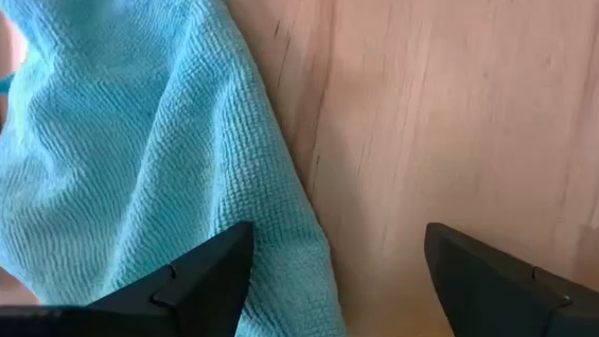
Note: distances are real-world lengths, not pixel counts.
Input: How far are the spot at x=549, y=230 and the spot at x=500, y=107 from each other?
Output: roughly 36 mm
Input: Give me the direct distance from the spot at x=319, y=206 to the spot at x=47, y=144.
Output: I get 111 mm.
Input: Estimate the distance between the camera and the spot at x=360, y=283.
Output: It's about 109 mm away.
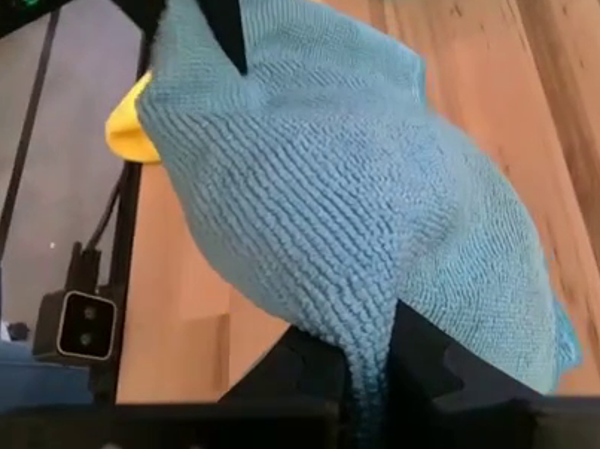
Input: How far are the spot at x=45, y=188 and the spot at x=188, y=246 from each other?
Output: roughly 1805 mm
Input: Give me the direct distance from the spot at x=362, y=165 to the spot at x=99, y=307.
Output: I get 303 mm.
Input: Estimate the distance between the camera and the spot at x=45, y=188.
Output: It's about 1912 mm away.
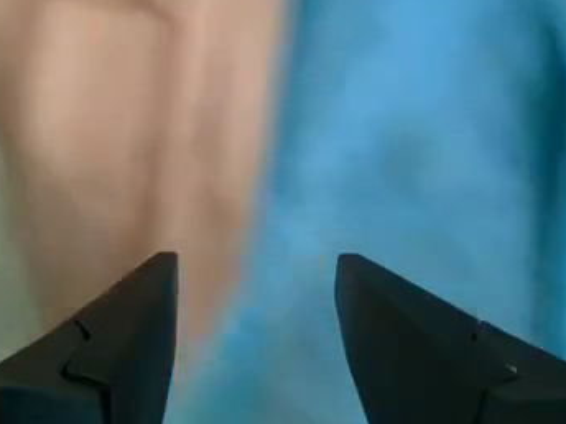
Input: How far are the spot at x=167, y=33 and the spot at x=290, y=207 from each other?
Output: roughly 65 mm
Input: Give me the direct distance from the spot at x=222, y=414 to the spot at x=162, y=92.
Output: I get 95 mm.
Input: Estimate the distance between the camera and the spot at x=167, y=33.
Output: It's about 158 mm away.
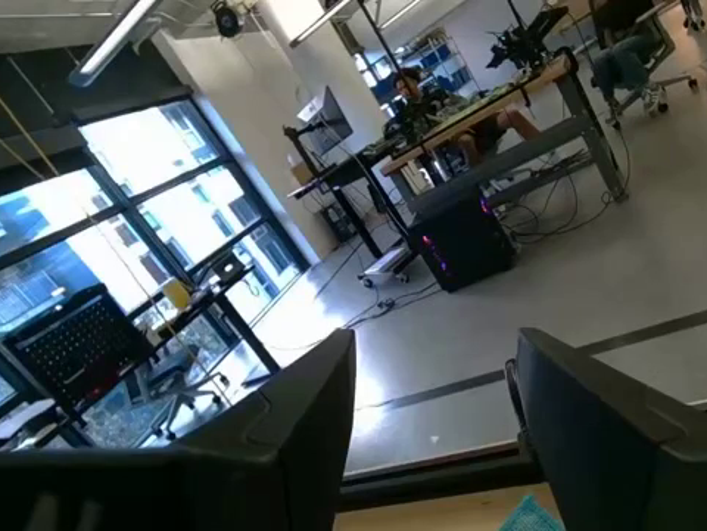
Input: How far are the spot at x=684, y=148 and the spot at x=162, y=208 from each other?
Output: roughly 3855 mm
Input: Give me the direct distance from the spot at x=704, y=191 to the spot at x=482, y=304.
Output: I get 1149 mm.
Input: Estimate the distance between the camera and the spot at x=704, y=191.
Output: It's about 2050 mm away.
